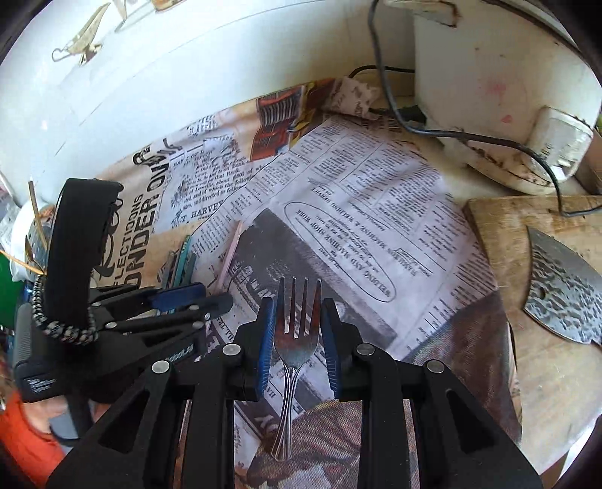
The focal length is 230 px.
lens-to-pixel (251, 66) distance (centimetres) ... 24.4
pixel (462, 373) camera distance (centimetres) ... 12.3
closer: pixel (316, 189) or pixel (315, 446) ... pixel (315, 446)
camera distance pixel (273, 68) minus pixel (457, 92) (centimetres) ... 11.5
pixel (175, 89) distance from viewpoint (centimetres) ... 24.8
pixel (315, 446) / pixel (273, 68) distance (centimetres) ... 42.3
